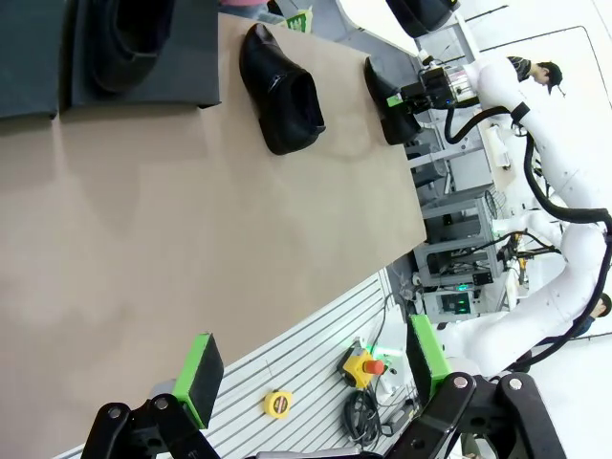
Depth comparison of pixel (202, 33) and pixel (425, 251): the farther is pixel (425, 251).
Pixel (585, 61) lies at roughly 273 cm from the camera.
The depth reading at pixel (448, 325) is 85 cm.
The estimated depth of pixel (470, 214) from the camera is 259 cm.
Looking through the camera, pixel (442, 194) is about 324 cm away.
